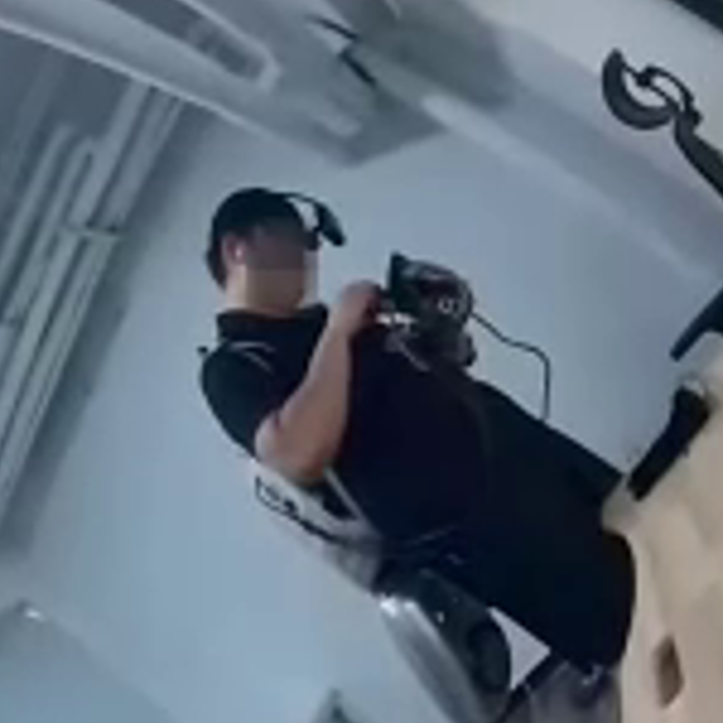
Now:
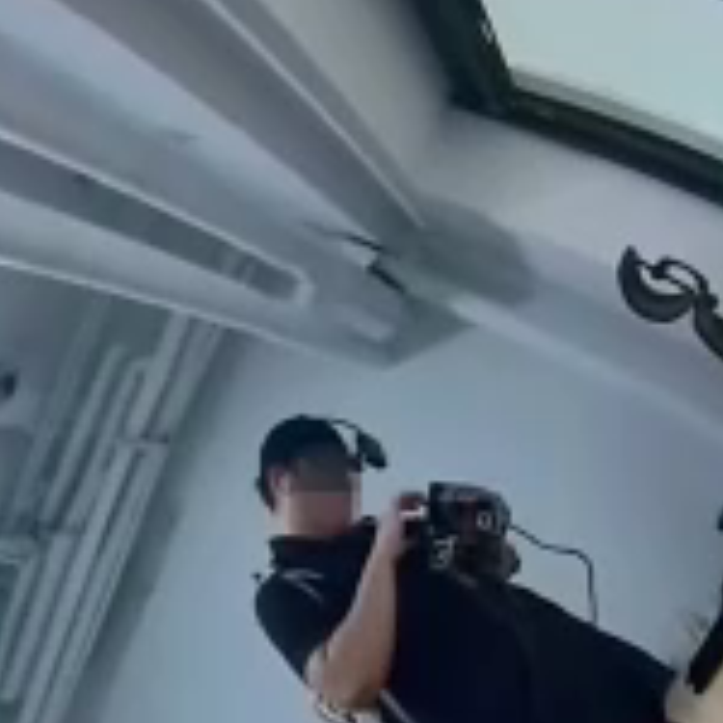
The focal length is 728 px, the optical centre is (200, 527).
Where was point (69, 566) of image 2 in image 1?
[9, 359]
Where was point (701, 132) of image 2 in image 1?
out of view
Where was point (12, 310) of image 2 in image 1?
out of view
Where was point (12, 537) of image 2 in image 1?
out of view
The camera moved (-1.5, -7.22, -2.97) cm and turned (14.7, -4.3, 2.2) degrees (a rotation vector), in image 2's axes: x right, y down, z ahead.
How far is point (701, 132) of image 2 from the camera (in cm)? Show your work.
Match in image 1: out of view, so can't triangulate
Depth by eye ≈ 140.5 cm
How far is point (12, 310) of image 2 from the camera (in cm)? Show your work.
Match in image 1: out of view, so can't triangulate
Depth by eye ≈ 298.7 cm
